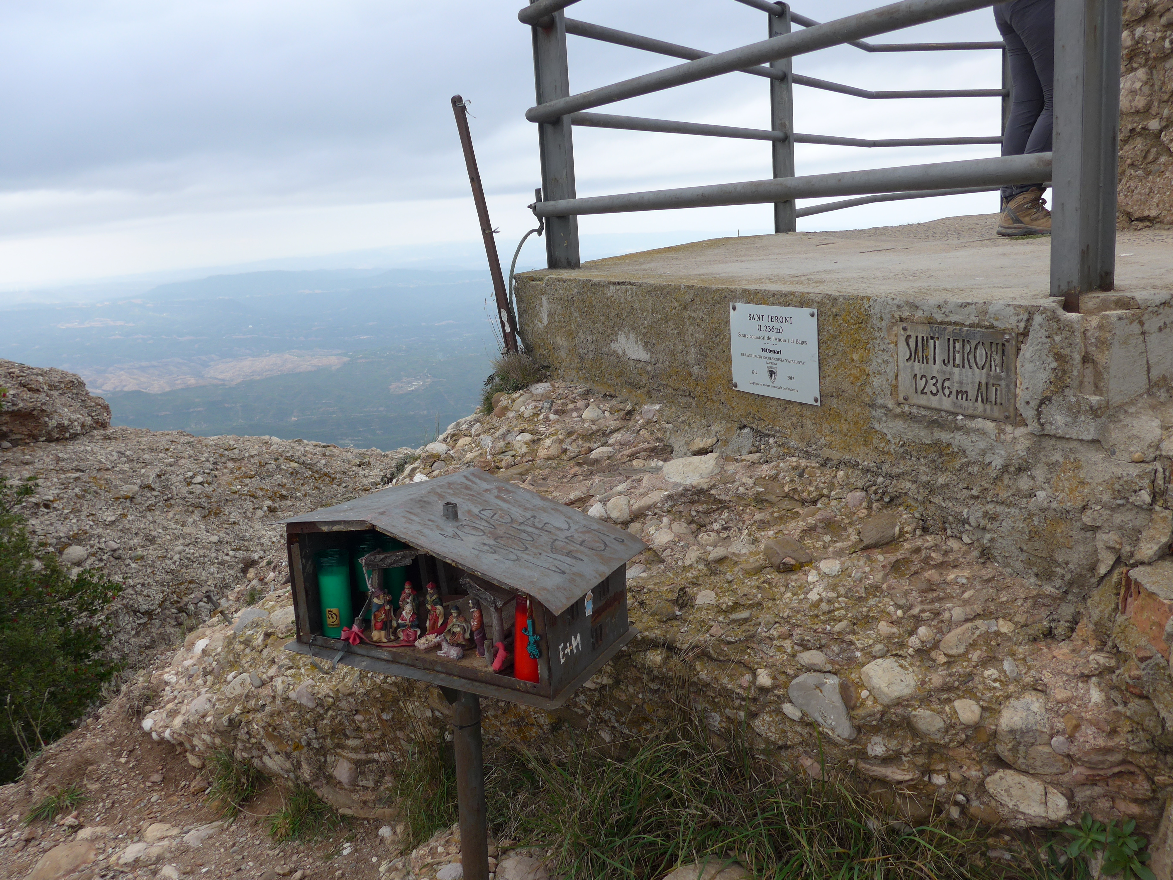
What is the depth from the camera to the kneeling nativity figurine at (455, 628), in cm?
189.7
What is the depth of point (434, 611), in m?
1.939
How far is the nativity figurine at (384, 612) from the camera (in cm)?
196.5
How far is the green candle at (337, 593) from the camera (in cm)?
205.3
